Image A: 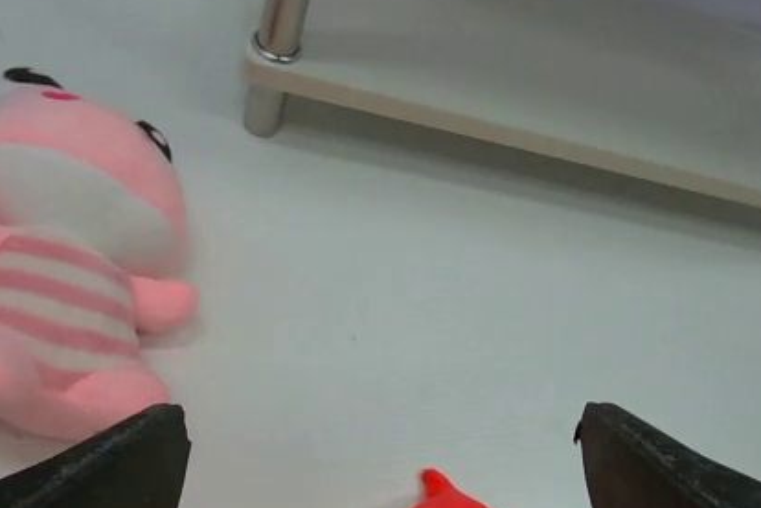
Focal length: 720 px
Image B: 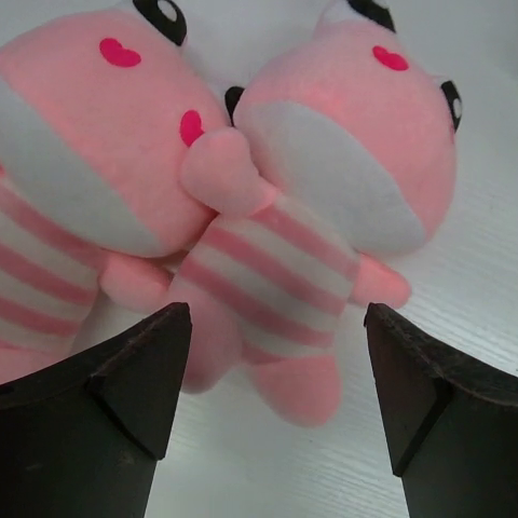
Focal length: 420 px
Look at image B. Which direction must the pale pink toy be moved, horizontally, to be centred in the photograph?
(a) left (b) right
a
